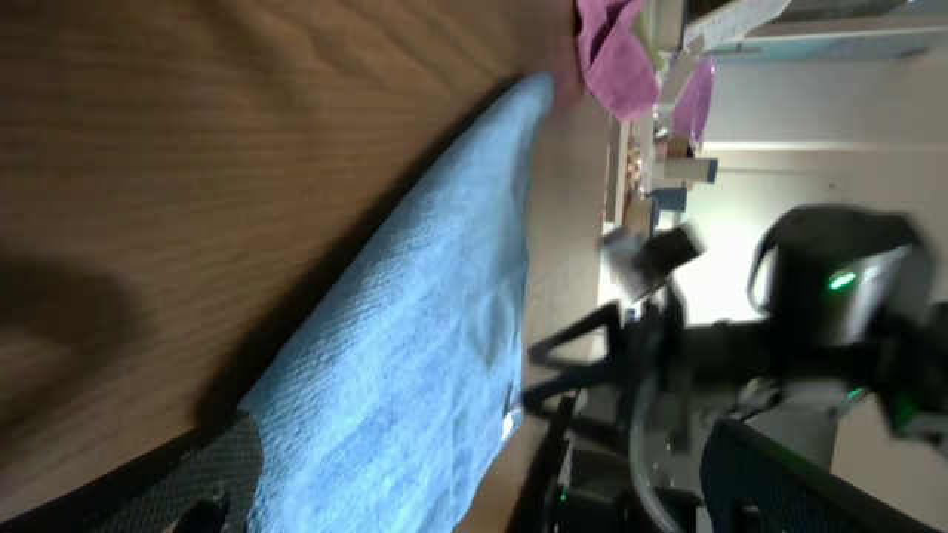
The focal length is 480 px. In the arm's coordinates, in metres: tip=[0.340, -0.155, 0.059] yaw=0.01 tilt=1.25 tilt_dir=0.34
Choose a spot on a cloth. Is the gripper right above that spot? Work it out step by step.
Cloth: at (382, 393)
Where the gripper would land: (199, 385)
Offset right in the image ≈ 0.069 m
Offset up in the image ≈ -0.028 m
Image right, in the arm's axes = (cos(yaw), sin(yaw)) = (cos(0.01), sin(0.01)) = (1.000, 0.010)
Image up, in the arm's axes = (-sin(yaw), cos(yaw)) = (-0.010, 1.000)
Move = offset right × image right + offset up × image up = 0.069 × (1.000, 0.010) + (-0.028) × (-0.010, 1.000) = (0.069, -0.027) m
Target = tip + move = (0.340, -0.155) + (0.069, -0.027) = (0.409, -0.182) m
Distance to move = √(0.069² + (-0.027)²) = 0.074 m
Lined up (within 0.02 m)? 0.074 ≥ 0.02, so no
